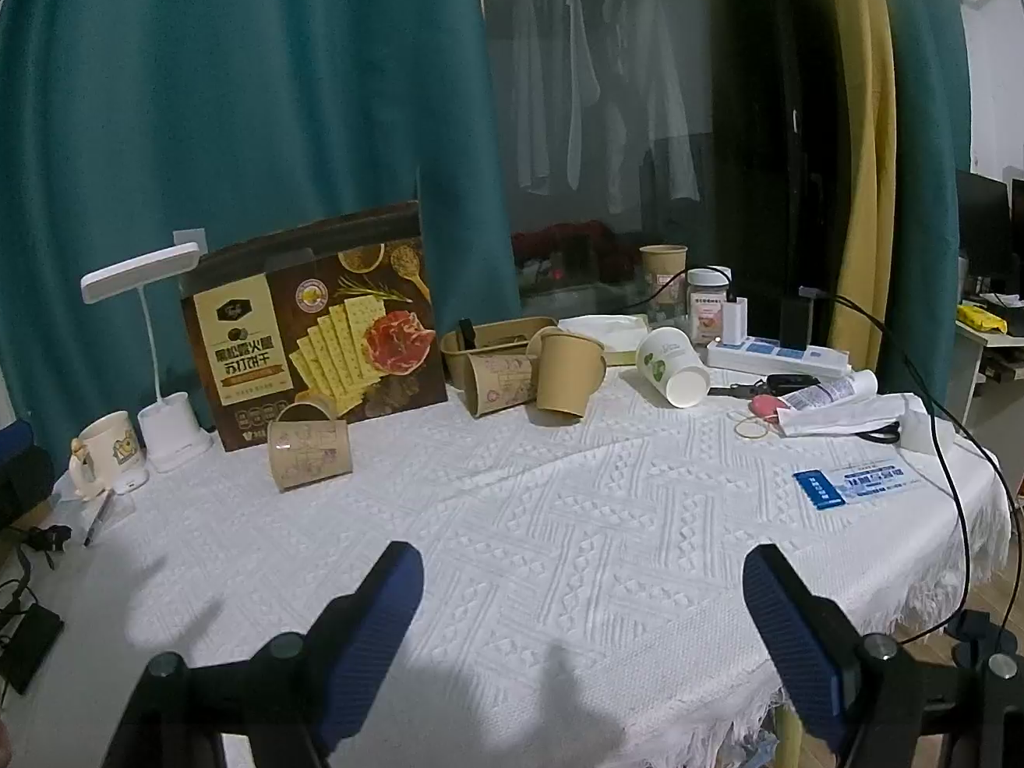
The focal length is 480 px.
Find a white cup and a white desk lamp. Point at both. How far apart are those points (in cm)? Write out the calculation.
White cup: at (670, 364), depth ≈ 51.8 cm
White desk lamp: at (172, 431), depth ≈ 49.5 cm
Difference across the image ≈ 68.2 cm
Depth difference = 51.8 - 49.5 = 2.3 cm
Straight-line distance = √(difference across the image² + depth difference²) = √(68.2² + 2.3²) = 68.2 cm
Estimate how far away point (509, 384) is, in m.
0.545
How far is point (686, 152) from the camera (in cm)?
124.4
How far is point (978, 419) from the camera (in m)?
1.012
